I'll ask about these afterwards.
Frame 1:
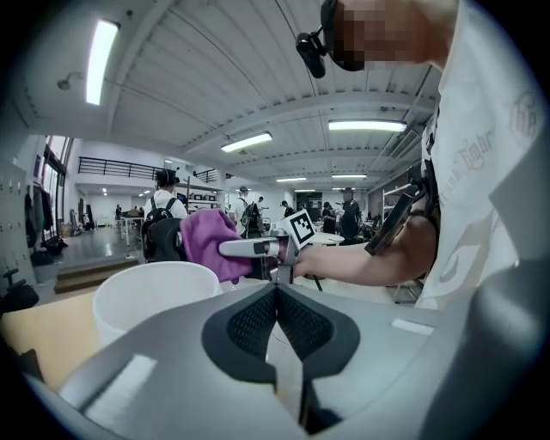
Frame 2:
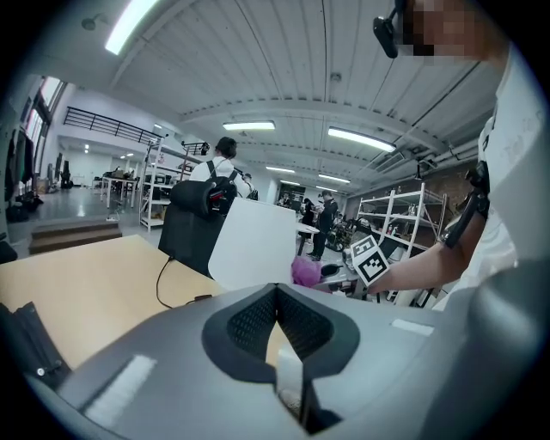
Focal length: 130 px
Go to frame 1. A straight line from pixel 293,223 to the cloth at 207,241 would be 16cm long.
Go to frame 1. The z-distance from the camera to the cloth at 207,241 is 19cm.
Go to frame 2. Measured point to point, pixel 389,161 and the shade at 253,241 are 376cm apart.
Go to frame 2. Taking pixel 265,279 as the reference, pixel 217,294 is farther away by 20cm.
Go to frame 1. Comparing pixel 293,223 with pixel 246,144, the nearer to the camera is pixel 293,223.
